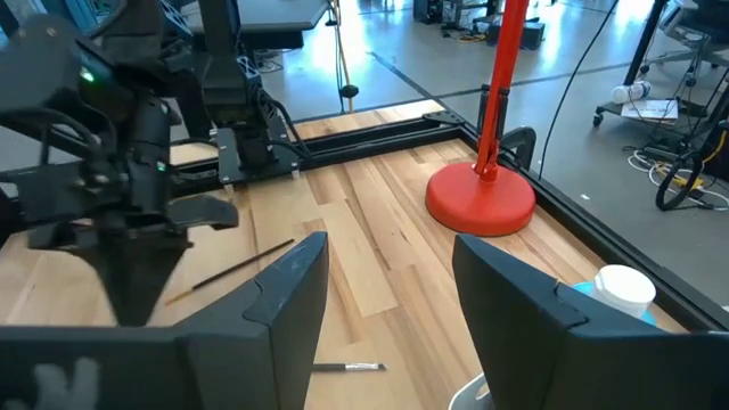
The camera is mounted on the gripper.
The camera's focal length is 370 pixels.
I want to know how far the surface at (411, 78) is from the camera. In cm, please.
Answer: ~342 cm
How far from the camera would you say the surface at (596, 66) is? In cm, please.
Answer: ~353 cm
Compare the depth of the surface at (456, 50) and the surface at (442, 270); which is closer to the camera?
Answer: the surface at (442, 270)
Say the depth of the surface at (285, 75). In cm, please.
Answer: ~352 cm
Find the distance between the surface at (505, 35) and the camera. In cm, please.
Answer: ~39 cm
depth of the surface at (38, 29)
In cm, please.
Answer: ~26 cm
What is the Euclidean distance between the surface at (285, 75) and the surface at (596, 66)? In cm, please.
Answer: ~300 cm
